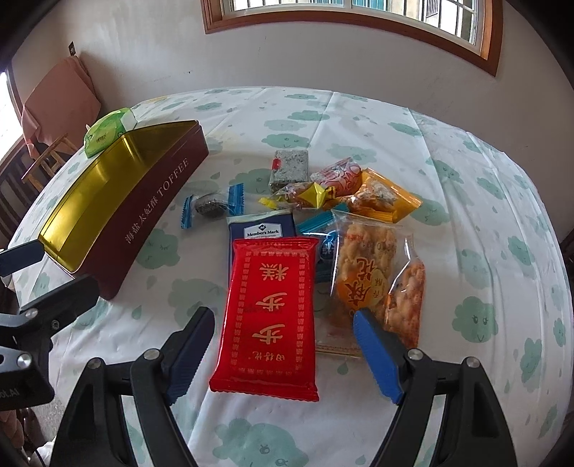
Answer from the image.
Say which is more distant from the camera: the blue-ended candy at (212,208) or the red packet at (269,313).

blue-ended candy

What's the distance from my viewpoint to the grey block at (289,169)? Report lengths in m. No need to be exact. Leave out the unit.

0.20

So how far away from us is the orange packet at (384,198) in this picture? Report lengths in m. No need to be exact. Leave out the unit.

0.16

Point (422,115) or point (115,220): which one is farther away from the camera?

point (422,115)

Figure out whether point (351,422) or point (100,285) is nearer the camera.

point (351,422)

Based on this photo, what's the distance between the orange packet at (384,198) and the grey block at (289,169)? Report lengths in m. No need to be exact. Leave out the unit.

0.09

